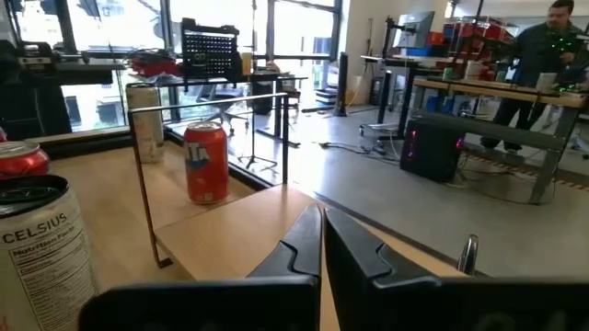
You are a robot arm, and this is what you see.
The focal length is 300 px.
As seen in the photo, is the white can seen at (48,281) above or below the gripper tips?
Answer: below
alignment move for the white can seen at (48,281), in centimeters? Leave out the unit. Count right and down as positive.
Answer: [-15.7, 6.7]
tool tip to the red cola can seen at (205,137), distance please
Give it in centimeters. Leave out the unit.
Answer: 36.2
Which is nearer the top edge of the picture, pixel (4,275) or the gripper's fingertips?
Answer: the gripper's fingertips
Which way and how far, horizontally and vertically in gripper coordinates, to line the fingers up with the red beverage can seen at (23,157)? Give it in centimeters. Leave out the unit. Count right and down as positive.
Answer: [-30.4, 4.6]
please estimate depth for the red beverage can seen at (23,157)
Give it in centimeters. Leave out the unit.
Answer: 31.3
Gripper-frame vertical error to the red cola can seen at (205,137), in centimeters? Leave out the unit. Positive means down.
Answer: 5.8
